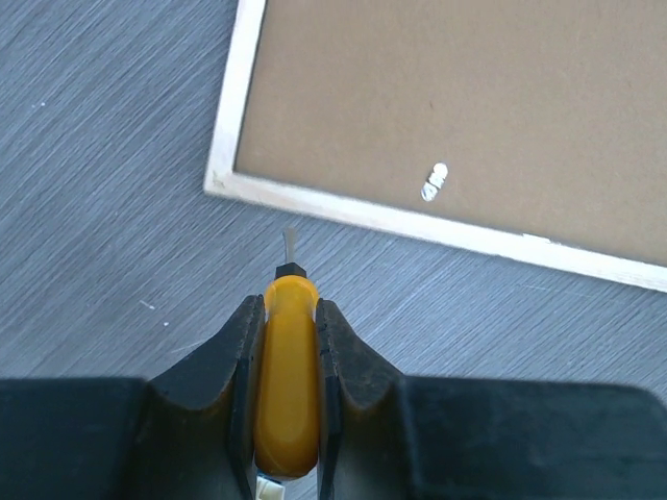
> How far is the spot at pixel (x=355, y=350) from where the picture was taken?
0.097 metres
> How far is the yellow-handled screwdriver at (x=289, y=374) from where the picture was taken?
0.107 metres
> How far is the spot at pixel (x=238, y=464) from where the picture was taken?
0.077 metres
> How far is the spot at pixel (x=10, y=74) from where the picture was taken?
0.268 metres
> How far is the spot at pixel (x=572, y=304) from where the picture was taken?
0.302 metres
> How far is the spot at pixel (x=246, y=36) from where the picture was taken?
0.266 metres
